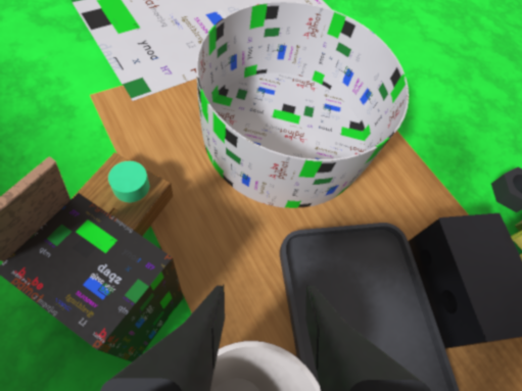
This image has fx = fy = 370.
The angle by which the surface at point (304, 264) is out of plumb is 90 deg.
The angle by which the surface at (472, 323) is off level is 90 deg.
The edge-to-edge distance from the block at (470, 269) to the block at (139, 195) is 9in.
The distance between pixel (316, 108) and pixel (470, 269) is 9in.
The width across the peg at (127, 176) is 1in.
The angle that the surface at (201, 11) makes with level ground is 0 deg.
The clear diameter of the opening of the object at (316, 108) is 7in.
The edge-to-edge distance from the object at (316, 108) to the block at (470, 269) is 3in.
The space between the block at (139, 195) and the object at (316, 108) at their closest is 2in.
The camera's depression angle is 61 deg.
